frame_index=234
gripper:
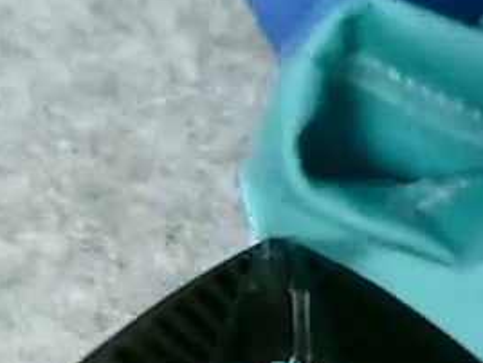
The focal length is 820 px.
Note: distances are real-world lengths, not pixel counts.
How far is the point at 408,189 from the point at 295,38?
2.9 cm
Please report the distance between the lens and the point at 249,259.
12.4 cm
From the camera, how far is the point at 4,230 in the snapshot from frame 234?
15.0 cm
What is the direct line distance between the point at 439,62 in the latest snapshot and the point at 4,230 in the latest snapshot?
8.3 cm
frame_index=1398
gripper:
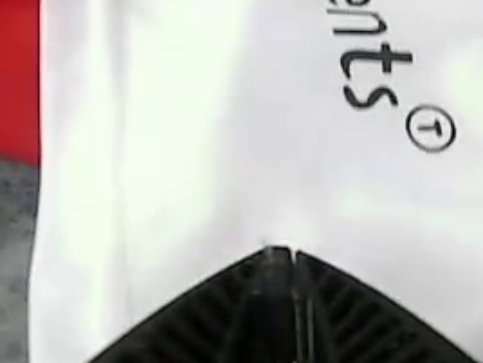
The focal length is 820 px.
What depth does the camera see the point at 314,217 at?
17.0 cm
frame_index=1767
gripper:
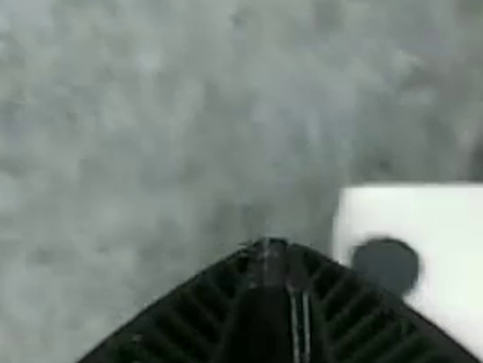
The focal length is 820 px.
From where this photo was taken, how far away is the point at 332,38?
12.5 cm
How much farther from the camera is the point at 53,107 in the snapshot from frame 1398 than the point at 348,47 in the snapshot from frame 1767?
5.4 cm
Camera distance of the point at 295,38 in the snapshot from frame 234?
11.5 cm
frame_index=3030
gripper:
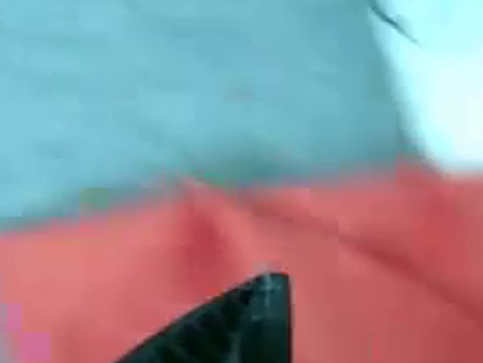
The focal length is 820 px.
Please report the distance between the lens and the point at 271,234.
24.8 cm
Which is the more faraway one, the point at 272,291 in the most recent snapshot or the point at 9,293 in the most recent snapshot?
The point at 9,293 in the most recent snapshot
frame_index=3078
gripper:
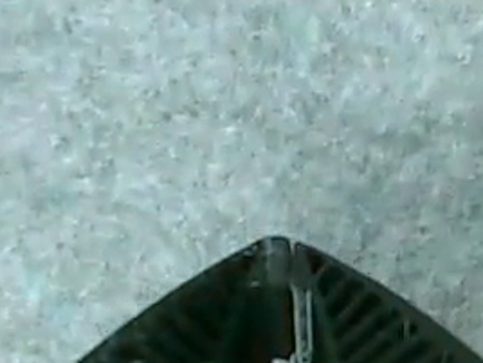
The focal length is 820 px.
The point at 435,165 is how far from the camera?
14.7 cm
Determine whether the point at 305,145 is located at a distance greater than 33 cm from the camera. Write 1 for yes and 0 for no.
0
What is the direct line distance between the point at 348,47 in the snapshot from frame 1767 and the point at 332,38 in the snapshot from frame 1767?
0.3 cm
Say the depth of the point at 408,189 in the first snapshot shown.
12.2 cm
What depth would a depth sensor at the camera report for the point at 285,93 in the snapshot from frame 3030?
25.5 cm
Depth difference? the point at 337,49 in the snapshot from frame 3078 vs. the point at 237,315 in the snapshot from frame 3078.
3.4 cm
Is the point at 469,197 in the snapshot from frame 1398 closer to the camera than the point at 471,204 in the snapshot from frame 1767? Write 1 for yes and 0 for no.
0
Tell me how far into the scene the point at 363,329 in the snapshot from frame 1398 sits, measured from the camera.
10.9 cm
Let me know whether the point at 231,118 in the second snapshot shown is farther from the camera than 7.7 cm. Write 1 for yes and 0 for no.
1
